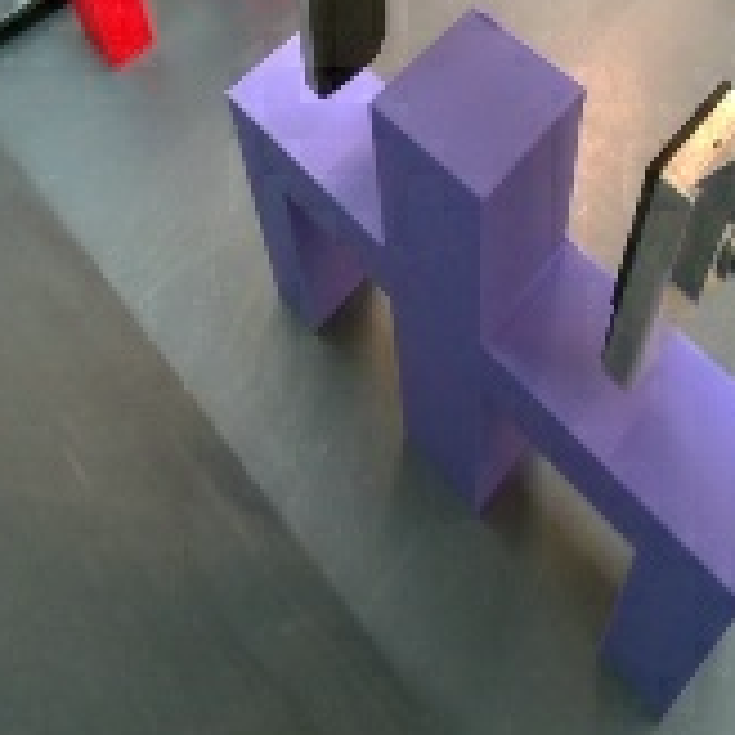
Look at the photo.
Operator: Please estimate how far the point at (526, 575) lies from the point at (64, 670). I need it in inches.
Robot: 4.6 inches
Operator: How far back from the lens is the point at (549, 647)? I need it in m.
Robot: 0.187 metres
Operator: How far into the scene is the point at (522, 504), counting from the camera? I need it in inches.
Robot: 8.0 inches
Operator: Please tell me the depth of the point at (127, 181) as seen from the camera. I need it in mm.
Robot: 278 millimetres
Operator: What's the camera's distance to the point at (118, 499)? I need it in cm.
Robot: 16.8 centimetres
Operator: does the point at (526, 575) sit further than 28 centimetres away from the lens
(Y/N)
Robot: N
